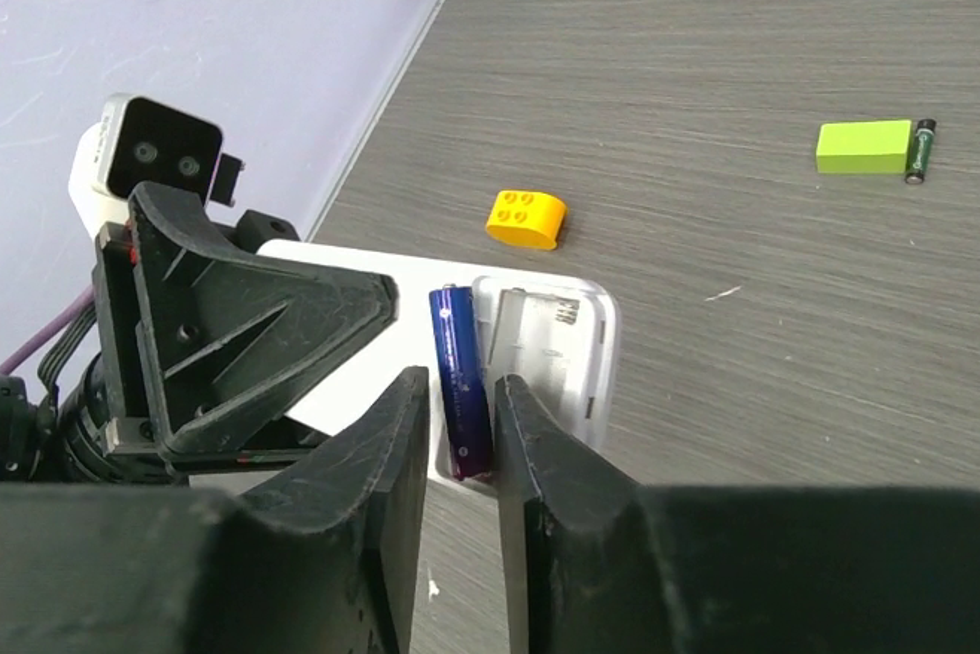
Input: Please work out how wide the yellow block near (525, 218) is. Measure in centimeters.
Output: ~5.9 cm
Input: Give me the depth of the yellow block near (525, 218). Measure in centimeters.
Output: ~50.2 cm
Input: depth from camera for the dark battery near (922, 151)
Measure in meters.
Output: ~0.401 m
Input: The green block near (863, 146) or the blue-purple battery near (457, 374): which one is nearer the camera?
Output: the blue-purple battery
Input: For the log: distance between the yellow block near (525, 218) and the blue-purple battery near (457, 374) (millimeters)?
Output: ~374 mm
